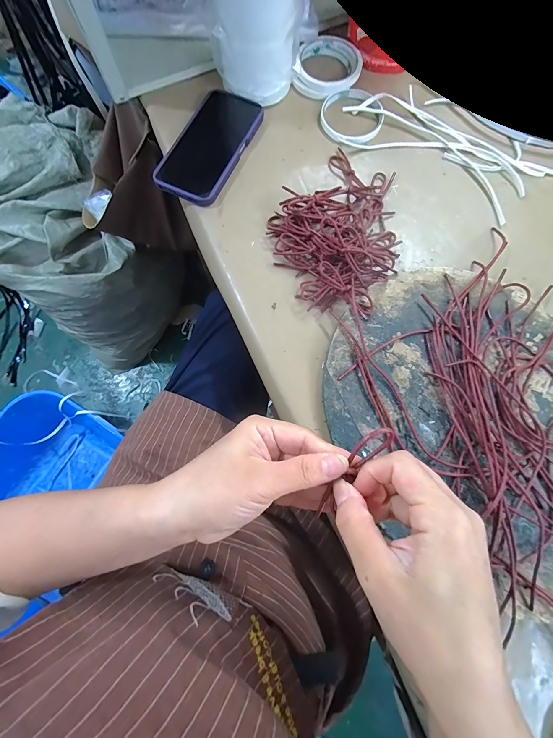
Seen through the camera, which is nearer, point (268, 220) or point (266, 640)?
point (266, 640)

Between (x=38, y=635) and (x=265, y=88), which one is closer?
(x=38, y=635)

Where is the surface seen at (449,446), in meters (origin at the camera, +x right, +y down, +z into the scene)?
(0.169, 0.075, 0.298)

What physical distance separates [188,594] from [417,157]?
531 mm

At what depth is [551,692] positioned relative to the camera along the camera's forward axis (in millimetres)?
268

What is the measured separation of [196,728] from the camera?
0.168 m

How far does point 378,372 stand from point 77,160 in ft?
2.632

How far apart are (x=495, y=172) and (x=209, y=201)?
35.3 centimetres

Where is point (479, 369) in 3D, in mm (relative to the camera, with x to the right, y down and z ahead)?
(206, 1, 310)

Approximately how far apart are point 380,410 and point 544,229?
0.307m

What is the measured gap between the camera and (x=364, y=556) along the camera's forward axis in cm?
16.2

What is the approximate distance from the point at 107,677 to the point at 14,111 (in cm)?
103.1

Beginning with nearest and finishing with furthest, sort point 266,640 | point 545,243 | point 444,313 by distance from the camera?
point 266,640 → point 444,313 → point 545,243

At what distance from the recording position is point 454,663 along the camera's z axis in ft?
0.446

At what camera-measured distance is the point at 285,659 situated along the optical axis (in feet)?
0.877

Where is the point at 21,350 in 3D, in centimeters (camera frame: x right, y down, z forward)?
(-84.2, -6.0, 100.9)

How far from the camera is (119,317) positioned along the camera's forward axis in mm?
792

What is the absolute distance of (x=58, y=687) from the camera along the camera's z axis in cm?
16.1

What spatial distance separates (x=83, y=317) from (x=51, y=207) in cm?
24.5

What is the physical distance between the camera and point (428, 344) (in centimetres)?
32.1

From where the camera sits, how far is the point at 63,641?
188 mm

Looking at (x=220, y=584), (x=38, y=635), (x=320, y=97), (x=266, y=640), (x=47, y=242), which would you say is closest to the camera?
(x=38, y=635)

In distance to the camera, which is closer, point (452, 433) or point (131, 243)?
point (452, 433)
